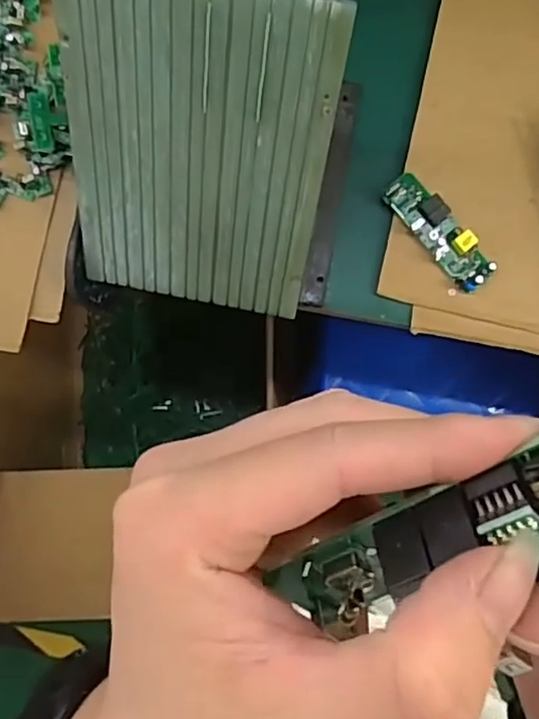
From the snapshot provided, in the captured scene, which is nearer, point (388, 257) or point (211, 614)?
point (211, 614)

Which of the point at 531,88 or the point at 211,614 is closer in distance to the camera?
the point at 211,614

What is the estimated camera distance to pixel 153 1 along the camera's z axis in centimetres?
36.6

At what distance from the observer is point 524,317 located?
527mm

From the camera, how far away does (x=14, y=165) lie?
0.551 meters

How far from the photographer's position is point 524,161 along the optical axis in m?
0.533

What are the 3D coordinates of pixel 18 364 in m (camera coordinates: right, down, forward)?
(-0.389, 0.007, 0.982)

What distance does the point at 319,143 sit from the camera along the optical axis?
0.415 metres

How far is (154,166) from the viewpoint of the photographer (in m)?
0.449

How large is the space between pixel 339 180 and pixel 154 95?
0.613 feet

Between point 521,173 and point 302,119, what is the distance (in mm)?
237

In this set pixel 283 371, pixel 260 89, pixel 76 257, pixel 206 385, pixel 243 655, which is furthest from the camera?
pixel 206 385

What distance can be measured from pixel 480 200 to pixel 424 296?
0.101m

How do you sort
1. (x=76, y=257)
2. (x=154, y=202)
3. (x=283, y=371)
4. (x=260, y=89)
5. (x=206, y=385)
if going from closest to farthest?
(x=260, y=89) → (x=154, y=202) → (x=76, y=257) → (x=283, y=371) → (x=206, y=385)

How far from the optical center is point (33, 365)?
40.27 inches

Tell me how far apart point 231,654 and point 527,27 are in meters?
0.574

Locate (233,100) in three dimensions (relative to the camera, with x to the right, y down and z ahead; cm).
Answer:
(-2.4, -16.9, 40.3)

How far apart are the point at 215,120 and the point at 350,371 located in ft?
1.493

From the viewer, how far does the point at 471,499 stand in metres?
0.123

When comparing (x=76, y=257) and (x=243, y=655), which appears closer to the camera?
(x=243, y=655)

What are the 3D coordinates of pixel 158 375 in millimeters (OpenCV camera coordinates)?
(-221, 31, 1252)

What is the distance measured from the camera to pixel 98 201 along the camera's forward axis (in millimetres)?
477

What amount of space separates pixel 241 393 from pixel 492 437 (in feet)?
3.629
